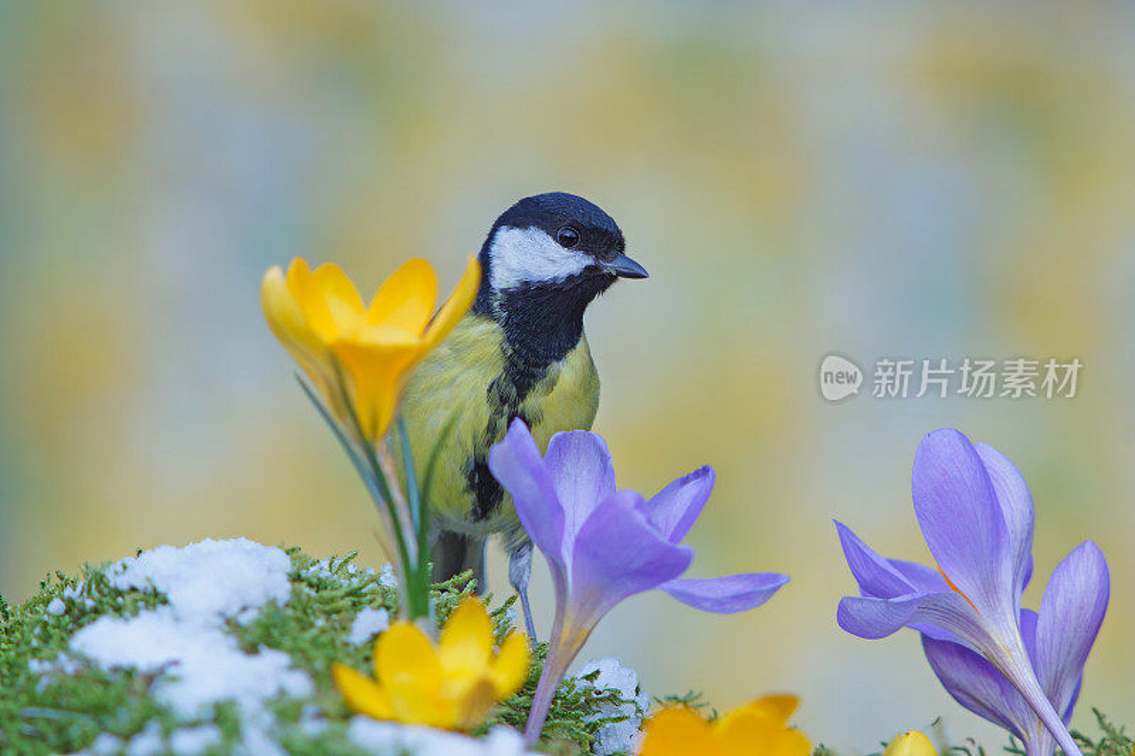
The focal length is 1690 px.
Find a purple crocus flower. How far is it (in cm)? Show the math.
Position in the image: (607, 542)
Edges: (500, 443), (744, 610)
Apparent span = sqrt((744 - 500)**2 + (610 - 443)**2) = 296 px
Physical span ~ 6.7 cm
Distance from the camera = focal length * physical span / apparent span = 1690 * 6.7 / 296 = 38.3 cm
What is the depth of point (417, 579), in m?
0.383
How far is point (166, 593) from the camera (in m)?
0.396
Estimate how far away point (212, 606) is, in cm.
39.0
